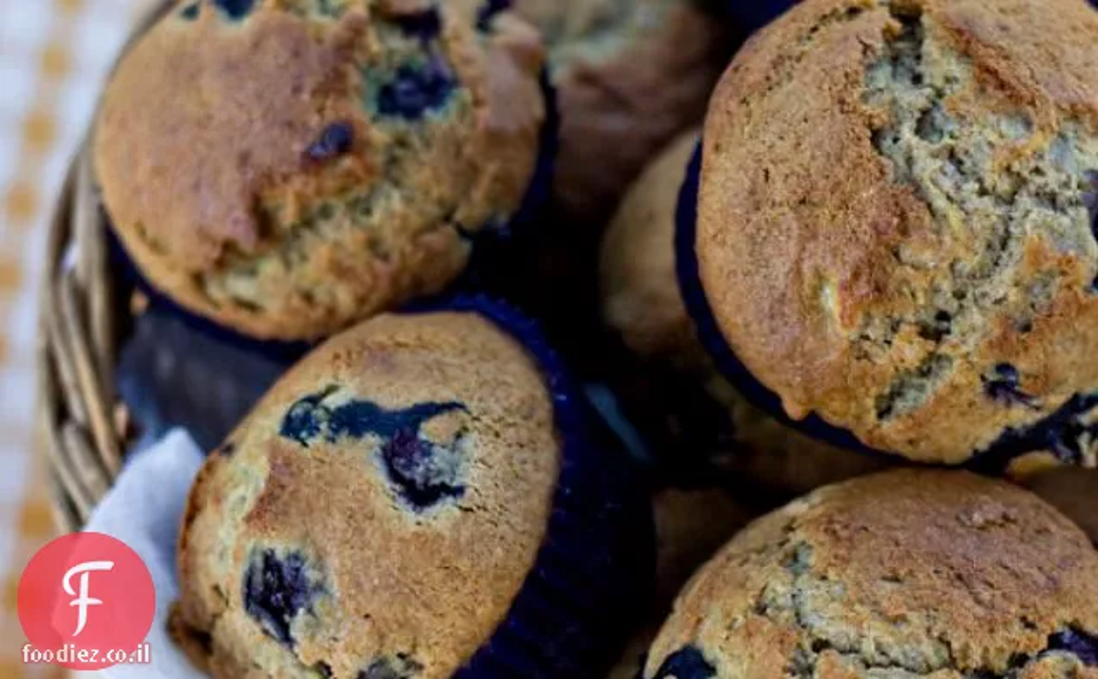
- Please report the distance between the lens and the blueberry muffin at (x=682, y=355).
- 30.8 cm
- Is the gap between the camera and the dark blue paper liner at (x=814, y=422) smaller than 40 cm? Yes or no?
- yes
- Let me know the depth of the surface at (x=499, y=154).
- 29.9 cm
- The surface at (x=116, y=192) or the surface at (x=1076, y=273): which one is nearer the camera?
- the surface at (x=1076, y=273)
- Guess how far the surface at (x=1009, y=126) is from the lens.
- 25.6 cm
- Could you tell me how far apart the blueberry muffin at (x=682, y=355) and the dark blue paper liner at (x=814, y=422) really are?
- 4.4 cm
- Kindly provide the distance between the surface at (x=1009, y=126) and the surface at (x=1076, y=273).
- 2.2 cm
